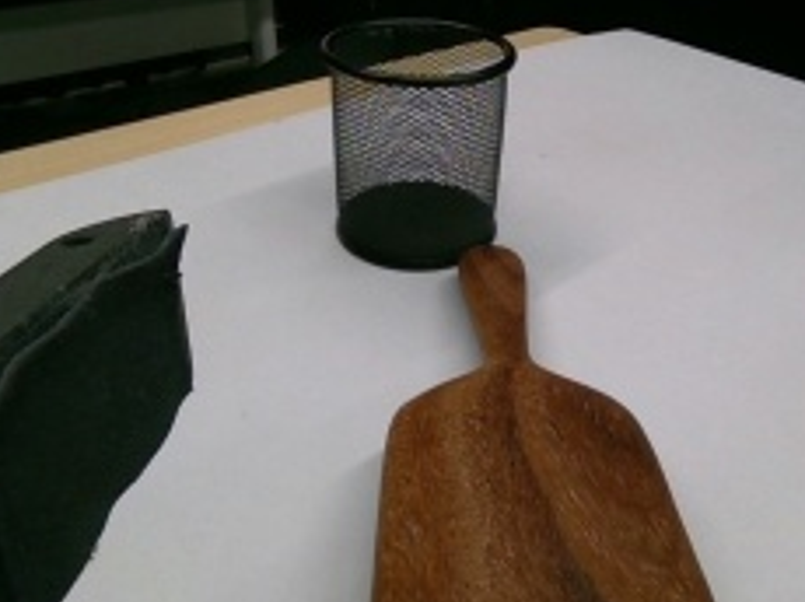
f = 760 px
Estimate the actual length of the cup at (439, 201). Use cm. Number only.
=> 12.7
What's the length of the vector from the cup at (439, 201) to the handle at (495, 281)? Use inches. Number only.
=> 2.2
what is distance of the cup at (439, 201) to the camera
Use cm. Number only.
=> 35.4
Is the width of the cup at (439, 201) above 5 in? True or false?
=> False.
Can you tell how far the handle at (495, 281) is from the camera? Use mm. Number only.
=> 320
